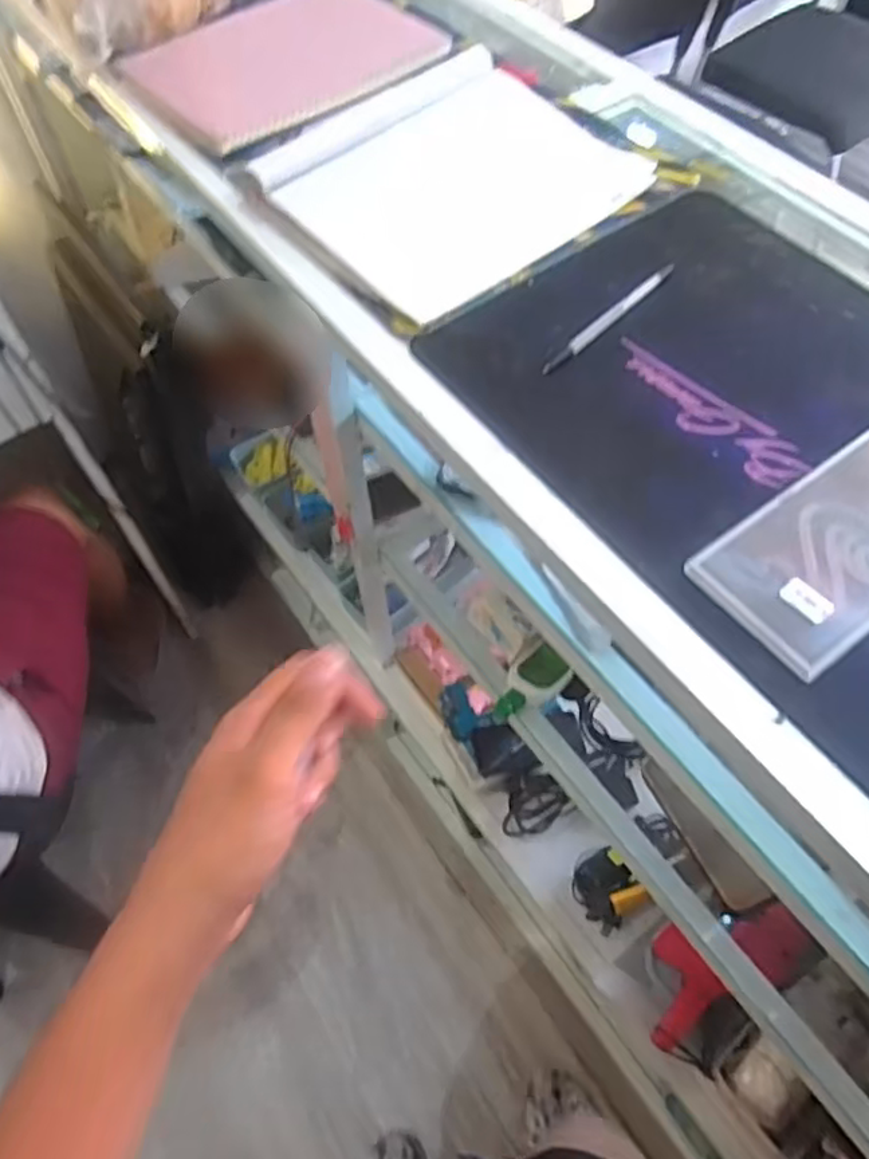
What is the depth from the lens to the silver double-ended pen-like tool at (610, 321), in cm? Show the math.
Edge pixels: (542, 374), (673, 266)
Physical size across the line of sight ~ 11.9 cm
Size in the image = sqrt((673 - 542)**2 + (374 - 266)**2) = 170 px
Focal length ~ 800 px
Depth = focal length * physical size / size in the image = 800 * 11.9 / 170 = 56.0 cm
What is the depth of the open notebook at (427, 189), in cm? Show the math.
Edge pixels: (247, 168), (655, 179)
Physical size across the line of sight ~ 32.9 cm
Size in the image = sqrt((655 - 247)**2 + (179 - 168)**2) = 408 px
Depth = focal length * physical size / size in the image = 800 * 32.9 / 408 = 64.5 cm
